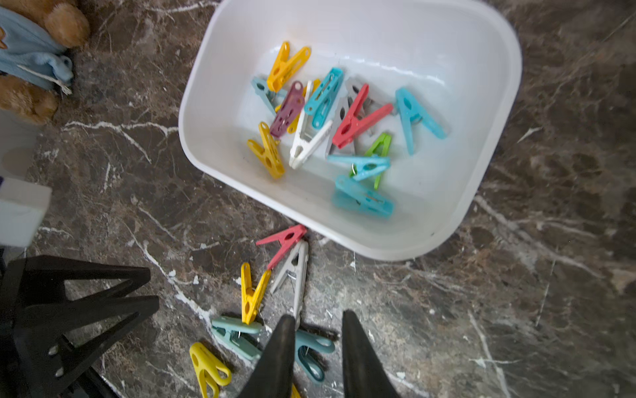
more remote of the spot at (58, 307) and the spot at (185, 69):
The spot at (185, 69).
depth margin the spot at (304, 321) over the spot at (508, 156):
4.5 cm.
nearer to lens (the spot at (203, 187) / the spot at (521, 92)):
The spot at (521, 92).
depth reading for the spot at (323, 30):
20.9 cm.
